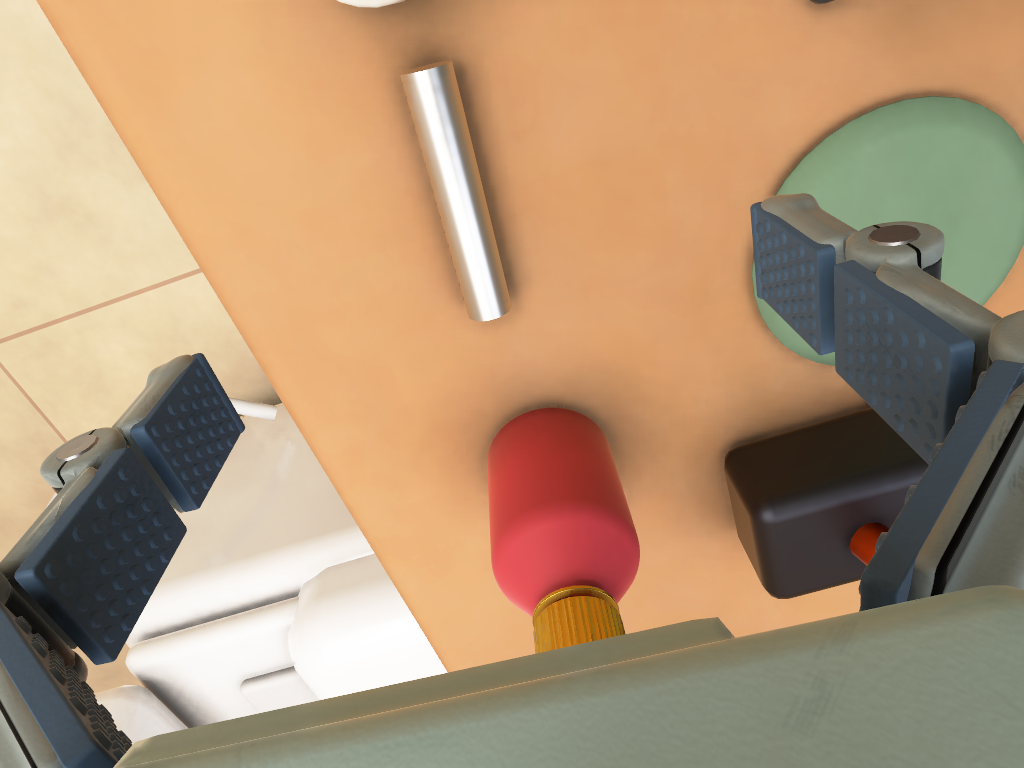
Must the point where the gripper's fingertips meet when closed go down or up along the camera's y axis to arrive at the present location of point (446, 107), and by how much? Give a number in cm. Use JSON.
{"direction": "up", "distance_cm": 8.5}

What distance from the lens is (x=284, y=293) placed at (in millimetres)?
296

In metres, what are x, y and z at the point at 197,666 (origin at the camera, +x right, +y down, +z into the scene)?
(-0.379, 0.341, 0.807)

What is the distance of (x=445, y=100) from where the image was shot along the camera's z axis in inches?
9.55

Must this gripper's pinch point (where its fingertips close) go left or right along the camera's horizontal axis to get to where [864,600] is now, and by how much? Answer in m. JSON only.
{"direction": "right", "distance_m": 0.044}

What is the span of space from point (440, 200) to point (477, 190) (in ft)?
0.049

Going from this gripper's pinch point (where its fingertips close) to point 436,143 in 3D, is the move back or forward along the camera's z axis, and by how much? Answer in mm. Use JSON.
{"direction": "forward", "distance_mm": 80}

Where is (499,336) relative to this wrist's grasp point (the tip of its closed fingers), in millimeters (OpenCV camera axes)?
(2, -7, 144)

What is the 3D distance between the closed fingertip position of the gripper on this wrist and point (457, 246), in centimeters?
11.0

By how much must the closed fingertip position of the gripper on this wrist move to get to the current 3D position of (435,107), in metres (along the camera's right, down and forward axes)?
(-0.020, -0.085, 0.073)

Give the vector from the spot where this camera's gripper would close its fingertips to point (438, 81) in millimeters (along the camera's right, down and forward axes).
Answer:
(-18, -92, 69)

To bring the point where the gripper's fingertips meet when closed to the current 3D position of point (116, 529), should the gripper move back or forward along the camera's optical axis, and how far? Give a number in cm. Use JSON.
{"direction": "back", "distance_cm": 4.3}

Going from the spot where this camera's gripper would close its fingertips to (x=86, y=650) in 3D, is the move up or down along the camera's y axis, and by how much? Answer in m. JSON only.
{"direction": "down", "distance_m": 0.062}

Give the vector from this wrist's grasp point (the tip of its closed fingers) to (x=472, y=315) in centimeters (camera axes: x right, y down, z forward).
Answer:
(-0.9, -1.4, 12.0)

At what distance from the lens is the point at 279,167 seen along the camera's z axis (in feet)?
0.883

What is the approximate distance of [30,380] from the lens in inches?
47.14

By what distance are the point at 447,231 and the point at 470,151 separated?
1.28 inches

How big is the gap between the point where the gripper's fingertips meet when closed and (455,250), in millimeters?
112

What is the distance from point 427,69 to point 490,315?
98 millimetres

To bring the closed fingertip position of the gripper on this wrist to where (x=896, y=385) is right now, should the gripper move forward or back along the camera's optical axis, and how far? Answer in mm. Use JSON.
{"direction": "back", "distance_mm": 59}
